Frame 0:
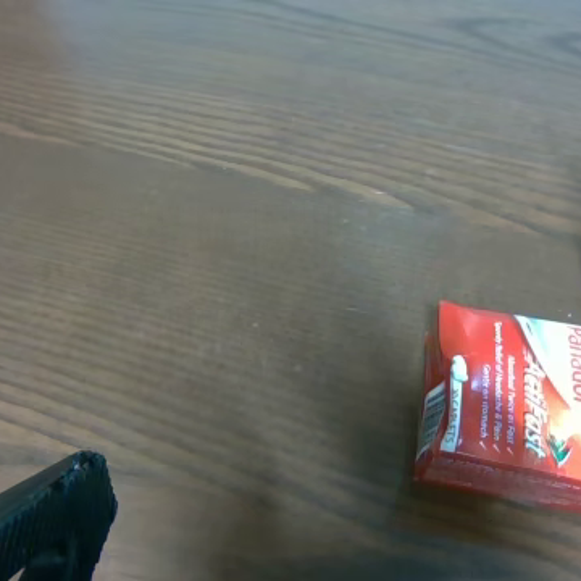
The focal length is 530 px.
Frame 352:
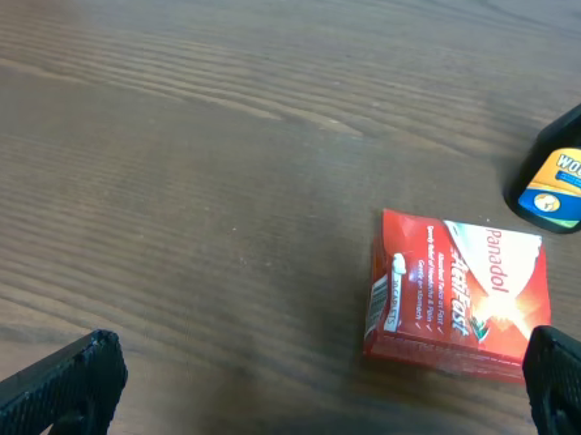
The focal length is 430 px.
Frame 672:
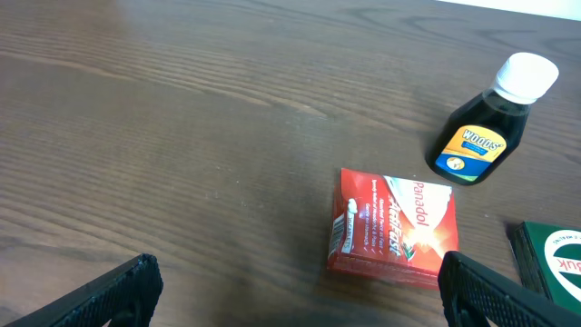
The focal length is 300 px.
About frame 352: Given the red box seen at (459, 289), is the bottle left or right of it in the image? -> right
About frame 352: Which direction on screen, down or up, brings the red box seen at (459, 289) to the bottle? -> up
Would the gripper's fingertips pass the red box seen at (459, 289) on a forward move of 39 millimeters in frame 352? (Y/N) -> N
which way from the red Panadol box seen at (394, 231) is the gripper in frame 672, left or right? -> left
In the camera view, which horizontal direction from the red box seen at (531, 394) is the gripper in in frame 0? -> left
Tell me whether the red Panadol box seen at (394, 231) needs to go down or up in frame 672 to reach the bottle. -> up
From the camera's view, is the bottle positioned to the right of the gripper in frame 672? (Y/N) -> Y
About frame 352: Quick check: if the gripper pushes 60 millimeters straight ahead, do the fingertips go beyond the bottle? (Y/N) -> N
